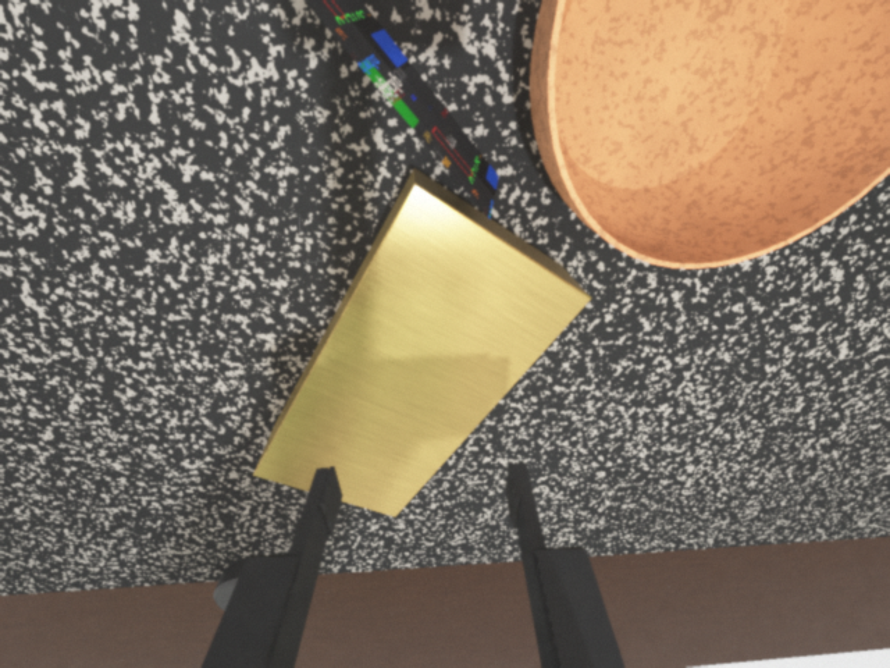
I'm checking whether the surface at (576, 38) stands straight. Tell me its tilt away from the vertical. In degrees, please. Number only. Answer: 90
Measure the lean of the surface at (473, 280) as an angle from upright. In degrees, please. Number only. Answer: 90
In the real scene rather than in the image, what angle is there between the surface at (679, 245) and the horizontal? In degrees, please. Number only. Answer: 84
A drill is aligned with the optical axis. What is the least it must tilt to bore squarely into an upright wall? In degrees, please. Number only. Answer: 58
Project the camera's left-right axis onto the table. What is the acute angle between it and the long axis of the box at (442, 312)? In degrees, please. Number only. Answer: 57
